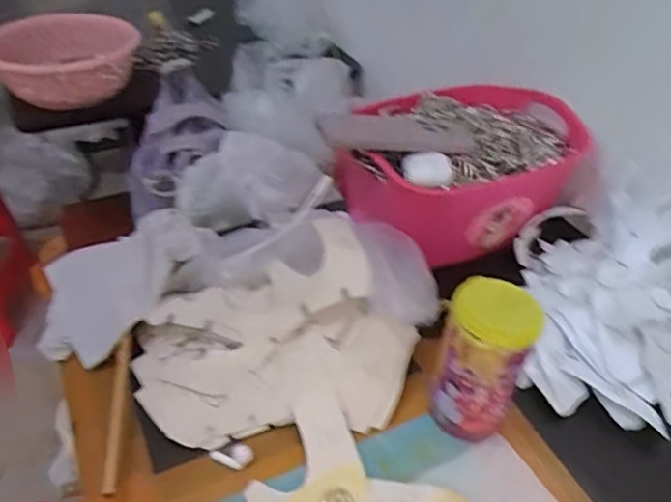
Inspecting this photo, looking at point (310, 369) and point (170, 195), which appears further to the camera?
point (170, 195)

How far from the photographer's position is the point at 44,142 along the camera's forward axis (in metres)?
1.803

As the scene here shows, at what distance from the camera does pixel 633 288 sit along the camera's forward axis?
0.573 m

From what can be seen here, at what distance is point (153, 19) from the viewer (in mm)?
1194

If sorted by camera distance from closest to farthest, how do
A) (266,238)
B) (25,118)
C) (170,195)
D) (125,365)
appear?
(125,365), (266,238), (170,195), (25,118)

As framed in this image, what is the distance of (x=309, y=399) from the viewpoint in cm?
49.2

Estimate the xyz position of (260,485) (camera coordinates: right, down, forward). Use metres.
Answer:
(-0.058, 0.182, 0.447)

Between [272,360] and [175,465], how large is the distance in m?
0.114

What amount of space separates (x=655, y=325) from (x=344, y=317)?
0.972 ft

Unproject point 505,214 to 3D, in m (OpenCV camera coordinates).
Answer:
(0.185, -0.040, 0.627)

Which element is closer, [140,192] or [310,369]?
[310,369]

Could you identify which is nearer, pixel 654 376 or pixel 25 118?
pixel 654 376

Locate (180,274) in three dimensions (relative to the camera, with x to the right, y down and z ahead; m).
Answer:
(-0.150, 0.023, 0.558)

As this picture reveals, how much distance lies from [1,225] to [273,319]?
1.519 meters

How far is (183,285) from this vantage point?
1.841 ft

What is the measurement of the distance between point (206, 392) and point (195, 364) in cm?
2.7

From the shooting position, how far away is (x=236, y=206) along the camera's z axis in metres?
0.686

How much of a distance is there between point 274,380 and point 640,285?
37.3 centimetres

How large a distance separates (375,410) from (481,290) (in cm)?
14.3

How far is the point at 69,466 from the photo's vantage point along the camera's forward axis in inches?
27.00

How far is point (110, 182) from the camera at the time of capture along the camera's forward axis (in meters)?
1.905

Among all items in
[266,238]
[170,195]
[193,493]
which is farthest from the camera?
[170,195]

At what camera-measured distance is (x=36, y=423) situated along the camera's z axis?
1168 millimetres
